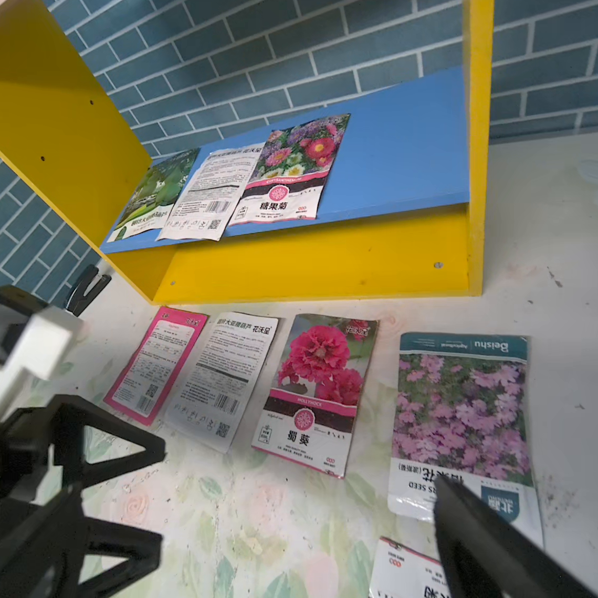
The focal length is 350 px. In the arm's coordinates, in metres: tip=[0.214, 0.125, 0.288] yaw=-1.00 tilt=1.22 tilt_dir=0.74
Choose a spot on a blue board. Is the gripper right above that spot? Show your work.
Blue board: pixel (400, 168)
Spot straight below the gripper: (400, 585)
Offset right in the picture ≈ 0.097 m
Offset up in the picture ≈ 0.295 m
Picture right, in the arm's axes = (cos(yaw), sin(yaw)) = (cos(-1.00), sin(-1.00)) = (0.540, -0.841)
Picture up, in the arm's axes = (-sin(yaw), cos(yaw)) = (0.841, 0.540)
Move = offset right × picture right + offset up × picture up = 0.097 × (0.540, -0.841) + 0.295 × (0.841, 0.540) = (0.300, 0.078) m
Target = tip + move = (0.214, 0.125) + (0.300, 0.078) = (0.514, 0.203) m
Distance to move = √(0.300² + 0.078²) = 0.310 m
Lined up (within 0.02 m)? 0.310 ≥ 0.02, so no
